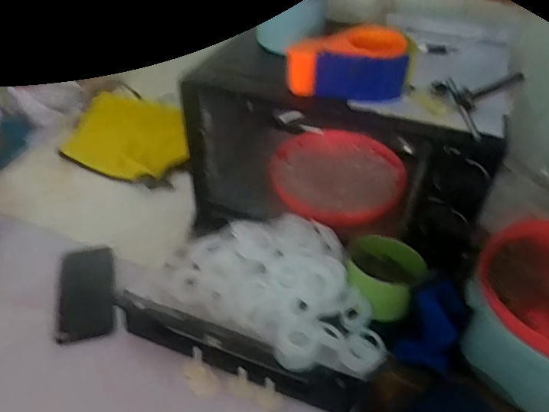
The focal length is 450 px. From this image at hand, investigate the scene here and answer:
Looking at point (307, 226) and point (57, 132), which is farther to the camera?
point (57, 132)

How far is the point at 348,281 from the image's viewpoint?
0.604m

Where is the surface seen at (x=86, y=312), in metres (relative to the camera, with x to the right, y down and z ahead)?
(-0.258, 0.147, 0.615)

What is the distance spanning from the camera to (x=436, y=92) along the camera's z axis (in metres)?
0.581

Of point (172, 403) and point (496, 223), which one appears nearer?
point (172, 403)

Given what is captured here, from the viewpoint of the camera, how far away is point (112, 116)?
0.964m

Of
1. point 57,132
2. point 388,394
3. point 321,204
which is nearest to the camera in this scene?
point 388,394

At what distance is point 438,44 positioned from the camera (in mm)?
682

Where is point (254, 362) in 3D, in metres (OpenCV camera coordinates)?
(-0.024, 0.192, 0.547)

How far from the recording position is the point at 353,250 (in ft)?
2.246

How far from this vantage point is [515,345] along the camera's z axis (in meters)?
0.517

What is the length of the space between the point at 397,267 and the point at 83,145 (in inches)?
26.89

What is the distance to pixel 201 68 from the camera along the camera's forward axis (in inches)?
25.16

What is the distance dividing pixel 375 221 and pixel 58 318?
19.14 inches

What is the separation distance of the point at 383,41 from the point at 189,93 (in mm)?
277

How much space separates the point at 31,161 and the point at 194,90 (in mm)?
475

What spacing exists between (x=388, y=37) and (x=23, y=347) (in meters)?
0.623

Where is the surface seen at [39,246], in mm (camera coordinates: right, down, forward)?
(-383, 67, 728)

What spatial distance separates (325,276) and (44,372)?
37.3 centimetres

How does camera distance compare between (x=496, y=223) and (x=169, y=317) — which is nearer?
(x=169, y=317)

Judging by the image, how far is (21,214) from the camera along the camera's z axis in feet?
2.768

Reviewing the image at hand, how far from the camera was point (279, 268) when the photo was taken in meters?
0.565

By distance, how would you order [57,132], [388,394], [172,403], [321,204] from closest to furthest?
1. [172,403]
2. [388,394]
3. [321,204]
4. [57,132]
